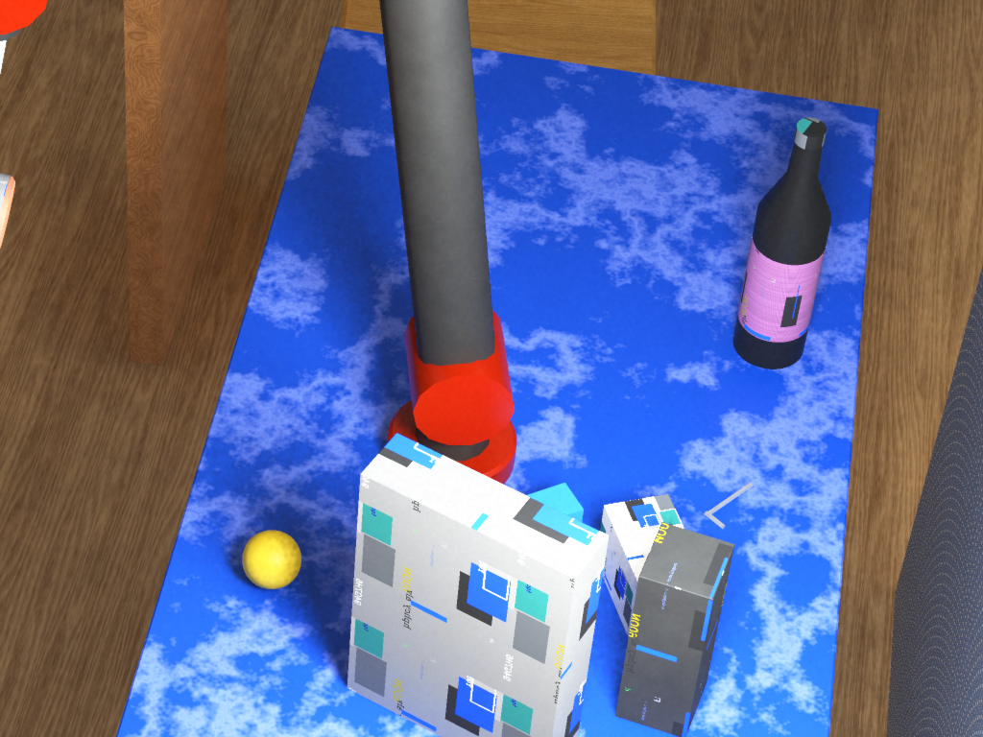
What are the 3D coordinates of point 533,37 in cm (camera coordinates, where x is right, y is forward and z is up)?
(5.8, 399.4, 46.1)

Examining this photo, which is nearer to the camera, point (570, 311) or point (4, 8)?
point (4, 8)

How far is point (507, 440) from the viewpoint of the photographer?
2.869 m

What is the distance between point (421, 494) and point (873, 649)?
5.042ft

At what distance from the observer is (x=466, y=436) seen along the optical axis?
2796 mm

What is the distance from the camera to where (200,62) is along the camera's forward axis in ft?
13.238

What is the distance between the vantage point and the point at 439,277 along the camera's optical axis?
266.6 cm

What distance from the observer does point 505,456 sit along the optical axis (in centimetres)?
285.4

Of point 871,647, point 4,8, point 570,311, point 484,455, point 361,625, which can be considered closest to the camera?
point 4,8

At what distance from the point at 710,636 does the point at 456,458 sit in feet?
1.195

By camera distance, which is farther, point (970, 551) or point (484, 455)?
point (970, 551)

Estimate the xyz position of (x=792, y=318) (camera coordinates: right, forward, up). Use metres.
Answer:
(0.312, 2.969, 0.052)

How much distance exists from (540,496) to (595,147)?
596 mm

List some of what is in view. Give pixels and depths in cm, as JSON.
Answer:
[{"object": "ball", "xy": [272, 559], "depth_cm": 271.6}, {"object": "hex key", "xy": [723, 504], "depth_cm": 287.2}]

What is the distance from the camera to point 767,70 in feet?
15.479

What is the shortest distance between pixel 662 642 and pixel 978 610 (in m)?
0.577

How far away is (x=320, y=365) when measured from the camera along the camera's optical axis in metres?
2.974

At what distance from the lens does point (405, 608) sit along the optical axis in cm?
255.2
